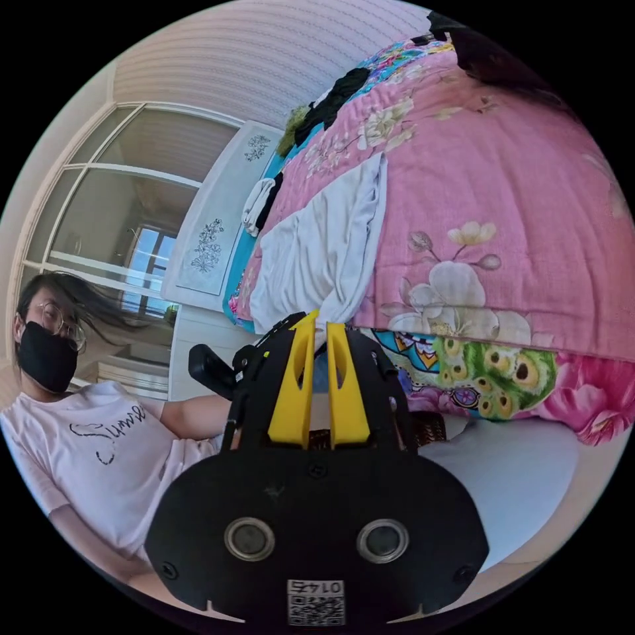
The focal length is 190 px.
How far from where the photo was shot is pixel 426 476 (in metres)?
0.039

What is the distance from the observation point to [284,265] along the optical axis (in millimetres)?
380

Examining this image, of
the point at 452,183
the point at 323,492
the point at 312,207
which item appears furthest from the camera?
the point at 312,207

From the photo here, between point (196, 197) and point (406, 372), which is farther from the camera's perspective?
point (196, 197)

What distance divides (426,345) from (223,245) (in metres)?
1.317

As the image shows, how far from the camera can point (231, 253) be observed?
1.115 meters

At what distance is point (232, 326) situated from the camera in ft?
4.265

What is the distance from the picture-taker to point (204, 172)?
3.452 feet

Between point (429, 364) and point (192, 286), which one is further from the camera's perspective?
point (192, 286)

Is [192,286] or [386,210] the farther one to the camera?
[192,286]

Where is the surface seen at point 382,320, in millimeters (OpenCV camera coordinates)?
(62, -5, 180)

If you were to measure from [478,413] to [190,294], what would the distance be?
1.357 metres

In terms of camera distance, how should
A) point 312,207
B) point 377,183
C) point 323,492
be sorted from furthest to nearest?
point 312,207 > point 377,183 > point 323,492

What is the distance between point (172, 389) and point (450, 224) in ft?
5.265

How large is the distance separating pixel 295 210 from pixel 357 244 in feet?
1.071

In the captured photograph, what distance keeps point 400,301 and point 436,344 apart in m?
0.051

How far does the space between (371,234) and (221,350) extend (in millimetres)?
1380

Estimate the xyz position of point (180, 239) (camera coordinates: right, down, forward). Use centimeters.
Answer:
(-92.1, -56.6, 95.8)

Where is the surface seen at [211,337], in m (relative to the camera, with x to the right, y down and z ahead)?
(-0.790, 0.083, 1.233)

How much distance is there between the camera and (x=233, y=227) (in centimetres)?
110.4

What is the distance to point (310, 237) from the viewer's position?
12.48 inches

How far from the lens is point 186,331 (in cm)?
111.7

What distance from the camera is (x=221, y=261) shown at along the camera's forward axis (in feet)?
3.579
